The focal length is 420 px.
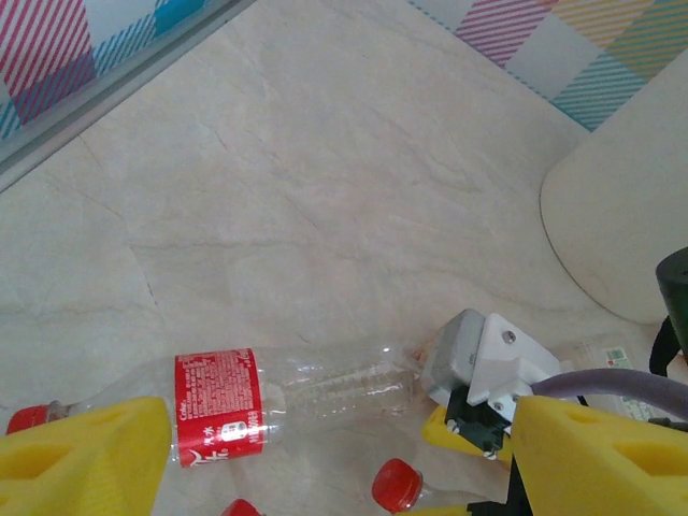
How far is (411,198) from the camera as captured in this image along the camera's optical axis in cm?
42.1

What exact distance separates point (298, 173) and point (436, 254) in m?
0.151

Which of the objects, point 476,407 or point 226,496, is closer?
point 476,407

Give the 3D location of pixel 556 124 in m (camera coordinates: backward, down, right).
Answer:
(-0.574, -0.185, 0.299)

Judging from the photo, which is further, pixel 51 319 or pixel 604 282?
pixel 604 282

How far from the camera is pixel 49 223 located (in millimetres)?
293

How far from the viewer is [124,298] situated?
0.289m

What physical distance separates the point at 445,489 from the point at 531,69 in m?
0.563

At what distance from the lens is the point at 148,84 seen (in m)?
0.371

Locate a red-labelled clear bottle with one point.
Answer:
(313,388)

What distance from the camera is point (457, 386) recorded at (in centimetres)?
17.1

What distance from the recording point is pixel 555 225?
0.456m

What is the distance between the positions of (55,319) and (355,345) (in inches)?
8.19

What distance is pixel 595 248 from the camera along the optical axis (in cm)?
41.9

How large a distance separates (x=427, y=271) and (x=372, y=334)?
0.286ft

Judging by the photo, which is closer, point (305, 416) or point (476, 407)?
point (476, 407)

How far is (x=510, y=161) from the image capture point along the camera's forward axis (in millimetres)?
502

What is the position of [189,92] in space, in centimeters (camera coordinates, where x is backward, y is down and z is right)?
(-38.2, -15.1, -13.5)
